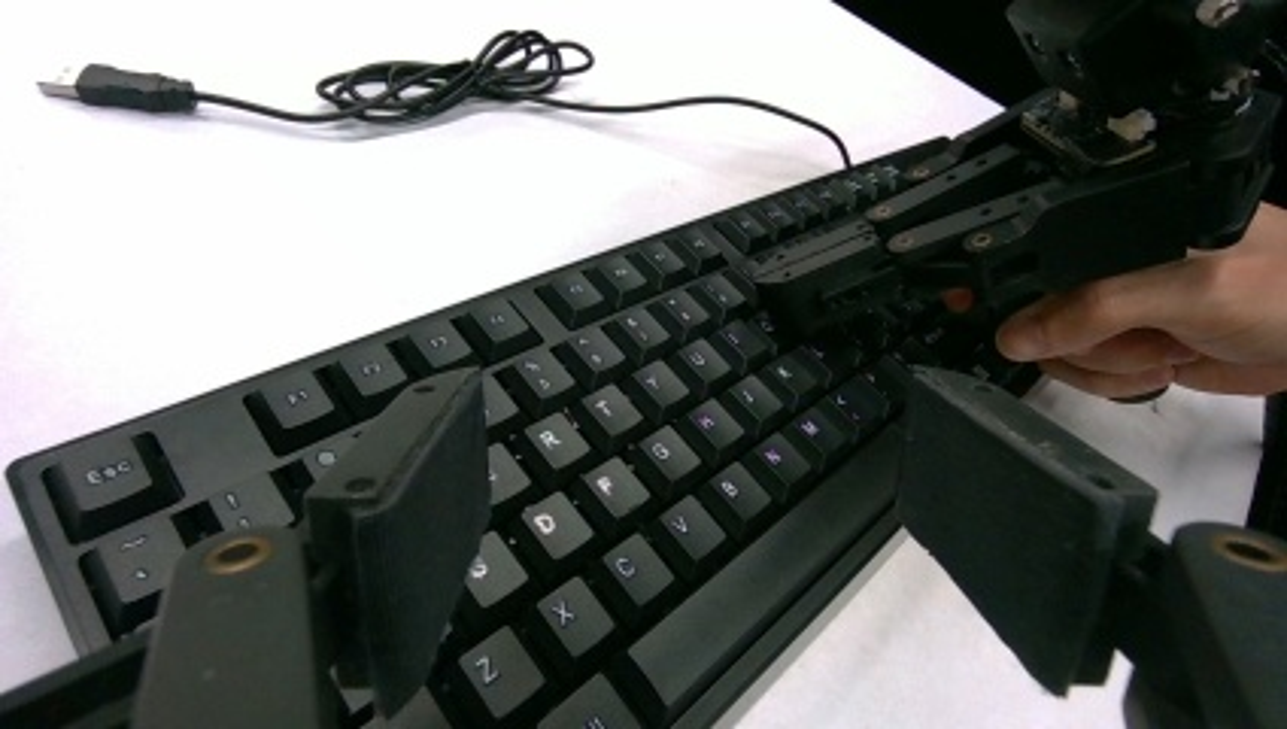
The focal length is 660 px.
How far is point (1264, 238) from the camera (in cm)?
18.8
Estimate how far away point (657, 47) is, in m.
0.399
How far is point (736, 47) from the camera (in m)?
0.434
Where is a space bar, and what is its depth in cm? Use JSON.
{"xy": [678, 660], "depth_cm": 14.4}
